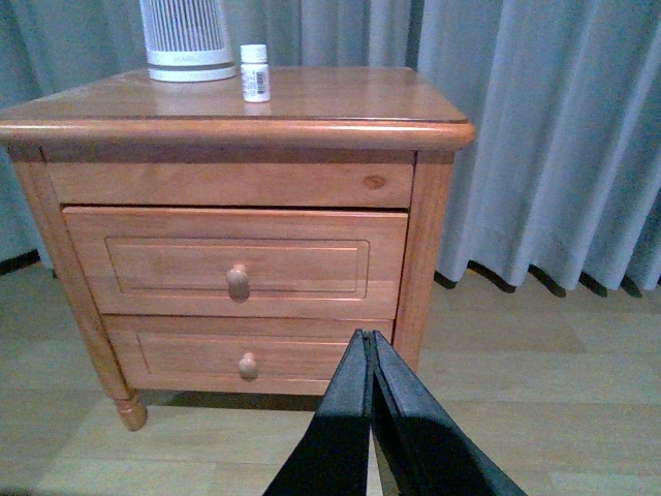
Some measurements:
Query: Estimate depth: the medicine bottle located at x=254, y=72.
A) 439 millimeters B) 950 millimeters
Result: A
Query: Point x=565, y=101 closer than 2000 millimeters to the lens?
A) No B) Yes
Result: B
Query: How far is the medicine bottle located at x=254, y=72 to point x=593, y=456?
A) 476 millimeters B) 735 millimeters C) 200 millimeters D) 308 millimeters
Result: B
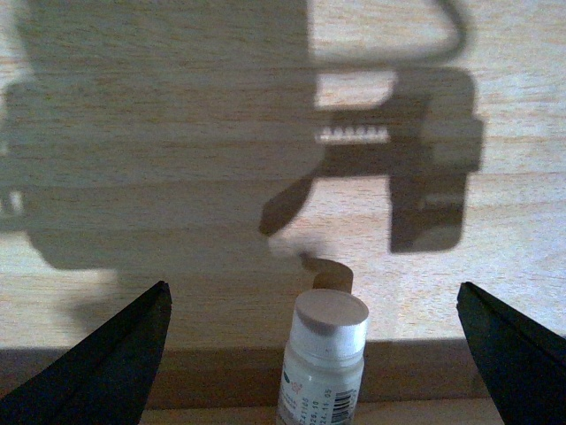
Query: Estimate depth: the bottle located at x=325, y=355.
A) 42 millimeters B) 26 millimeters C) 116 millimeters D) 70 millimeters
Result: C
Query: Point x=480, y=238 closer than 92 millimeters to the lens?
A) Yes B) No
Result: B
Query: How far is the bottle located at x=325, y=355 to point x=465, y=240?
A) 139 millimeters B) 69 millimeters
Result: B
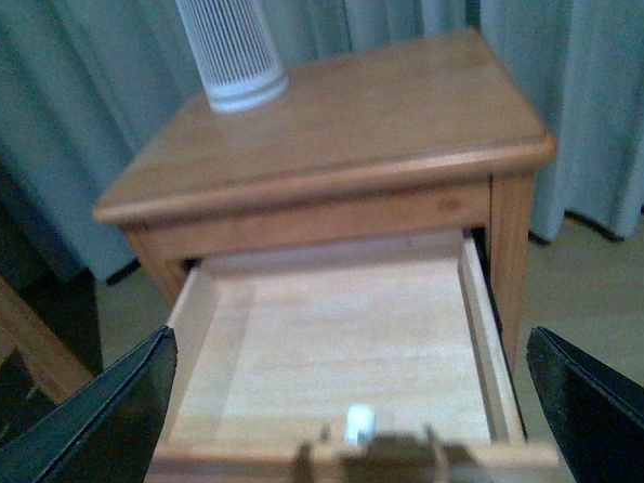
Query: Estimate depth: point x=33, y=164.
A) 529 millimeters B) 972 millimeters C) 1785 millimeters
Result: B
Query: Point x=360, y=40 closer than 1900 millimeters to the lens?
A) No B) Yes
Result: B
Query: How far is point x=33, y=164 to point x=464, y=242?
A) 982 millimeters B) 1771 millimeters
Result: A
